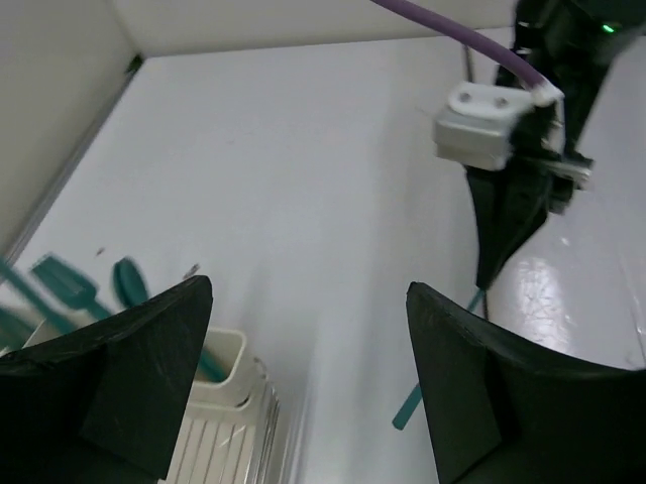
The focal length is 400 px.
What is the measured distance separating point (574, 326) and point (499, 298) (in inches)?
3.18

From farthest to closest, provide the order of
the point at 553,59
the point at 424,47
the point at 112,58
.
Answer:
the point at 112,58
the point at 424,47
the point at 553,59

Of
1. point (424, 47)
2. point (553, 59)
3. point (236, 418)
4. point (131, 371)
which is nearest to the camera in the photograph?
point (131, 371)

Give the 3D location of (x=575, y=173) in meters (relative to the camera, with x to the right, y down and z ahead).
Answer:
(0.155, -0.044, 0.240)

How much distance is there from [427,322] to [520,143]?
0.151m

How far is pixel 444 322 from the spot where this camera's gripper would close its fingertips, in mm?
60

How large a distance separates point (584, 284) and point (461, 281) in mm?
136

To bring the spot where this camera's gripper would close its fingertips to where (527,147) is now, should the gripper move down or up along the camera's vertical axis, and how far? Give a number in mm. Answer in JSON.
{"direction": "up", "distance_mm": 75}

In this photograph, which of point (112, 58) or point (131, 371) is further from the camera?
point (112, 58)

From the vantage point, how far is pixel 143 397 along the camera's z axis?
0.096 meters

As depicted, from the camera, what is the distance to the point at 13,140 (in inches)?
25.88

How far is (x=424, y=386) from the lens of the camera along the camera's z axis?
0.406ft

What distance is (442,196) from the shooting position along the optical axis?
0.560 metres

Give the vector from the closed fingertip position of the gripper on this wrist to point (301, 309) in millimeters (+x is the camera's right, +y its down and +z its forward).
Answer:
(-21, 63, 350)

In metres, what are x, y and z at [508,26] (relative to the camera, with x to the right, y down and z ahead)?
(0.350, -0.413, 0.740)

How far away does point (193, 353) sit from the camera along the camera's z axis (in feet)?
0.434

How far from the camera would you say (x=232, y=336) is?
0.997ft

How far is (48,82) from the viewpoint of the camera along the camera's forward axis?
28.11 inches

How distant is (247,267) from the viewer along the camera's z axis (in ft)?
1.790

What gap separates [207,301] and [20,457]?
8.7cm

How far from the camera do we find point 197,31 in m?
0.853

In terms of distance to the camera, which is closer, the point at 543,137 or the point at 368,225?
the point at 543,137

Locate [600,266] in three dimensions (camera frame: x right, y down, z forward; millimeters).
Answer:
(326, 25, 462)

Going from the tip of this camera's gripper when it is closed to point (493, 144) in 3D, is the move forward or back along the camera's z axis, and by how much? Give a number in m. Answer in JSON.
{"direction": "forward", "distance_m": 0.061}

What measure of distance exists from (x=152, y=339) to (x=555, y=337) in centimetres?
44.6

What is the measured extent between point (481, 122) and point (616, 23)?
83mm

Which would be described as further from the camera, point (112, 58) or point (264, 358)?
point (112, 58)
